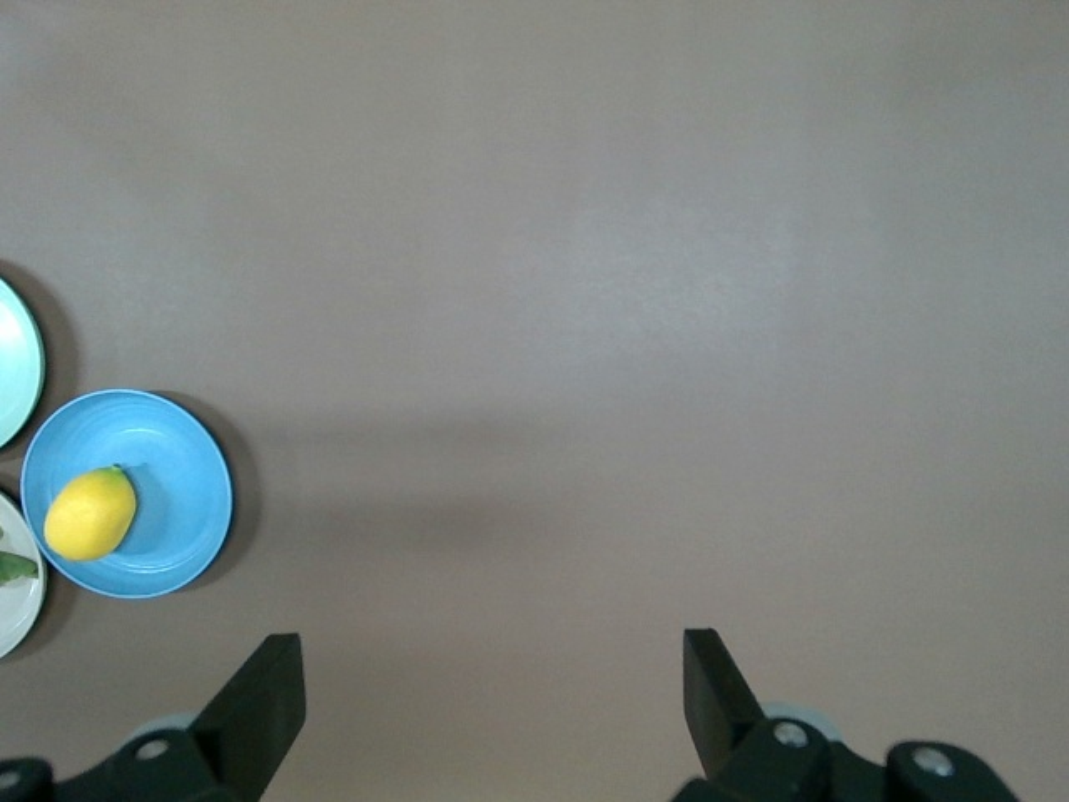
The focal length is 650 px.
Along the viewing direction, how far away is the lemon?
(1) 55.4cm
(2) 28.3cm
(1) 55.4cm
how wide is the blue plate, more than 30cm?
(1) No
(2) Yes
(1) No
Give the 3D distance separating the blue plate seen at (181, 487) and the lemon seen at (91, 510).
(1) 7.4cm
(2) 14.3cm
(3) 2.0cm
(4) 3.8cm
(1) 7.4cm
